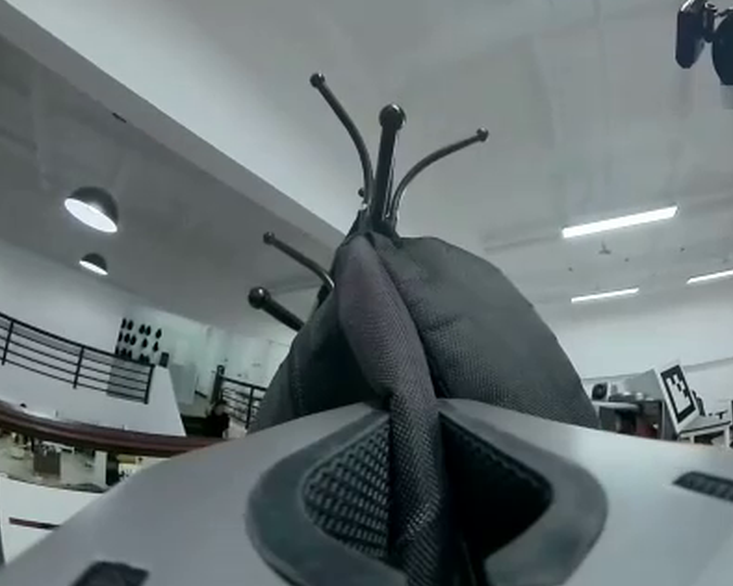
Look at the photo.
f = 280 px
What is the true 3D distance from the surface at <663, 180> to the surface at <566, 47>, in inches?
approx. 87.8 inches
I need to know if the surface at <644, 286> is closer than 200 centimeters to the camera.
no
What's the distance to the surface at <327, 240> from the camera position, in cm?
approx. 169.3 centimeters
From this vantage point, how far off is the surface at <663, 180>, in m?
approx. 2.055 meters
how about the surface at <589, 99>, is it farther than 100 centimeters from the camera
yes
